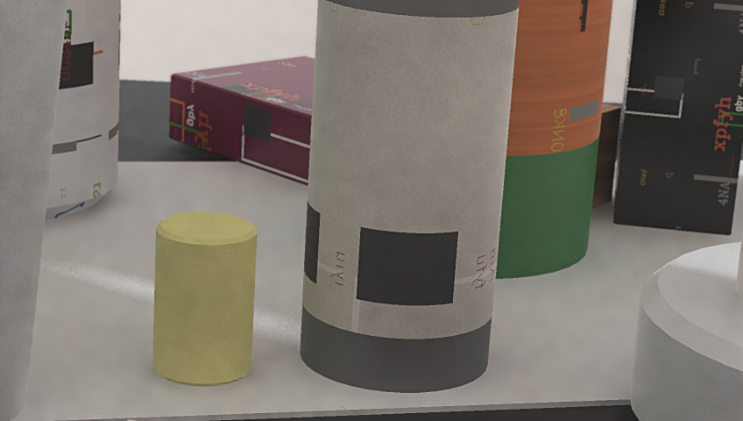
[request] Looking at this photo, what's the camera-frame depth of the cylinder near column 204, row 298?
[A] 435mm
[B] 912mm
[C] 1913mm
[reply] A
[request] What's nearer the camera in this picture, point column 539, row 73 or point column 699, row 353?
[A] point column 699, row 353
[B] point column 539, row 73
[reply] A
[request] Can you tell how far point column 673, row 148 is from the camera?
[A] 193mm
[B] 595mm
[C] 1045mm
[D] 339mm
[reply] B
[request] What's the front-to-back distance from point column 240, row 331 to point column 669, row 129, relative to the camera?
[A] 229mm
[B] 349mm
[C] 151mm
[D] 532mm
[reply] C
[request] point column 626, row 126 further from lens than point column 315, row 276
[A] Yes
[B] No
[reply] A
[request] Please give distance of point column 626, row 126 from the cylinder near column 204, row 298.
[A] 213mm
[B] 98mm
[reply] A
